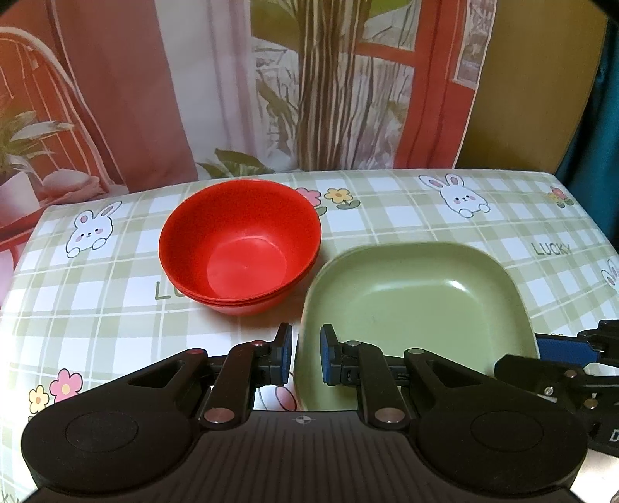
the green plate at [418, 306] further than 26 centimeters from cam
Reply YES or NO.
NO.

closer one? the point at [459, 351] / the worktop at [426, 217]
The point at [459, 351].

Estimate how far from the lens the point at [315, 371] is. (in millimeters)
160 millimeters.

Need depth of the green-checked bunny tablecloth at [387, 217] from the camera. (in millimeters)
288 millimeters.

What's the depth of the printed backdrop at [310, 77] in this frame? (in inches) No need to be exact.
11 inches.

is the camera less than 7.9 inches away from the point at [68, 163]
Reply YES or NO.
NO.

